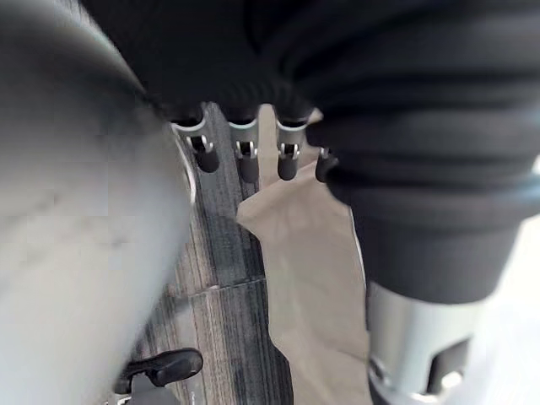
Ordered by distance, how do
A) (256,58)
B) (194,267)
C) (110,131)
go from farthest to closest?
(194,267)
(110,131)
(256,58)

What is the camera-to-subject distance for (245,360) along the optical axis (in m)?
0.672

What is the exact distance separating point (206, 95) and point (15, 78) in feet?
0.160

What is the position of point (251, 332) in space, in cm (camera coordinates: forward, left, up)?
(67.5, 6.7, -32.2)

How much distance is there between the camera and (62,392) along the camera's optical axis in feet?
0.237

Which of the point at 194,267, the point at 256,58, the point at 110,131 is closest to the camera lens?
the point at 256,58

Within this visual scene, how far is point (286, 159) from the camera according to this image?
0.166 m

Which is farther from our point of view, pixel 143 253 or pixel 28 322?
pixel 143 253

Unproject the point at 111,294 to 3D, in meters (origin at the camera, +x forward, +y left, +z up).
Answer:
(0.085, 0.055, -0.028)

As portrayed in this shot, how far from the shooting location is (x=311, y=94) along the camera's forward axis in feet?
0.199

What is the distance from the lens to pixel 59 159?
0.071 meters

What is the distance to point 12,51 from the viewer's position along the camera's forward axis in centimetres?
6.6

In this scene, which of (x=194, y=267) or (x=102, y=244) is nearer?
(x=102, y=244)

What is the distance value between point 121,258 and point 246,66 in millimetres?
73

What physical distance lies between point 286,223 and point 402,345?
34.1 cm

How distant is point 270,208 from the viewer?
1.383 ft

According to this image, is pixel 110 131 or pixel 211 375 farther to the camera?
pixel 211 375

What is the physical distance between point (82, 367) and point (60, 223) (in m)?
0.045

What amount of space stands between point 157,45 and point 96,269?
0.219 ft

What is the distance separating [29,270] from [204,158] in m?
0.115

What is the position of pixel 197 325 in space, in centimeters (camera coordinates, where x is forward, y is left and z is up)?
(64.9, 20.1, -29.0)

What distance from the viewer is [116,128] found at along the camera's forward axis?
86mm

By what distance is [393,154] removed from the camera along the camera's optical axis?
1.98 inches
